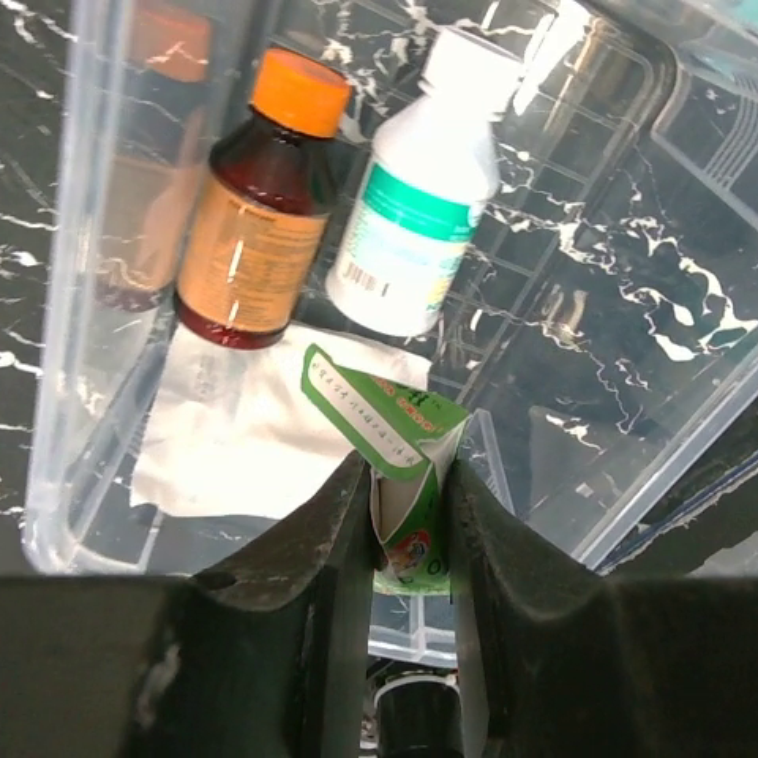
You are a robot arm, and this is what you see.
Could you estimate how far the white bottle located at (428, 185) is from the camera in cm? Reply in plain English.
The depth is 19.9 centimetres.
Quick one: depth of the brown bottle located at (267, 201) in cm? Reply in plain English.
I'd say 20.0 centimetres.
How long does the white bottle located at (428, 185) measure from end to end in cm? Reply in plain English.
It's 10.0 centimetres long.
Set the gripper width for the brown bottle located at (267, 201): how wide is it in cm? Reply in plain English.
It measures about 4.0 centimetres.
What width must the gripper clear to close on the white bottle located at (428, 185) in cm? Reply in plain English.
I'd estimate 4.0 centimetres.
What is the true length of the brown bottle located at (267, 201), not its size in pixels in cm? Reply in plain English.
Probably 10.1 centimetres.
